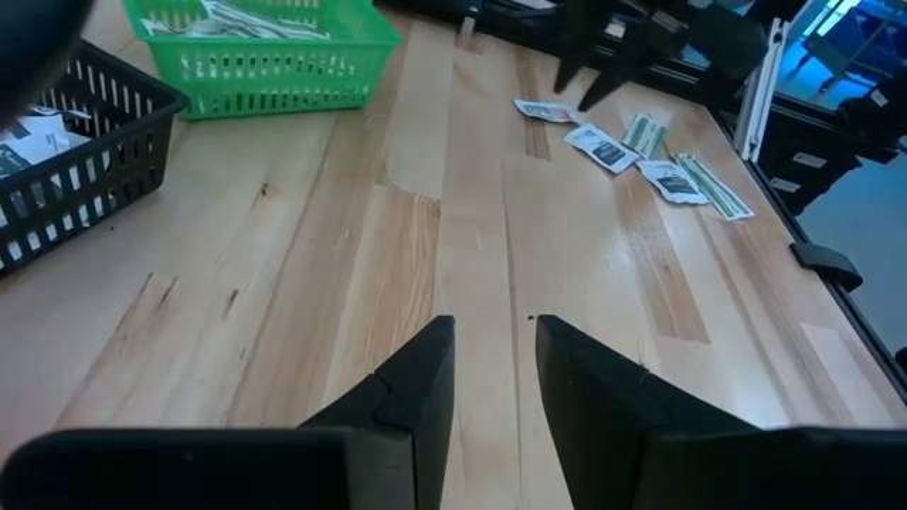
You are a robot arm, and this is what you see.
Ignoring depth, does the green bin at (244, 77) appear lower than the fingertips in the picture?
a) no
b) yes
a)
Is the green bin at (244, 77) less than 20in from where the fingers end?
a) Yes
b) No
a)
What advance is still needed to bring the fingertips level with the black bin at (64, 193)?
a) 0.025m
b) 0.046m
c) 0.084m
c)
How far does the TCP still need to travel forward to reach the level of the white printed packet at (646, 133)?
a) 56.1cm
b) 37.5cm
b)
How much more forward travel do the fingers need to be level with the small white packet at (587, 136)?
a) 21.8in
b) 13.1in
b)
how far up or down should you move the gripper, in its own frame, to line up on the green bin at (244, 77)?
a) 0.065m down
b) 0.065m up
b)
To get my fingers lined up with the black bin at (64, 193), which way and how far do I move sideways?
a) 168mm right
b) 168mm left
b)
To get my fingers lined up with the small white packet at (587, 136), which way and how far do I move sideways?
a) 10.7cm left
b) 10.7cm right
b)
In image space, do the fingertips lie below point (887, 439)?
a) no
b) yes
a)
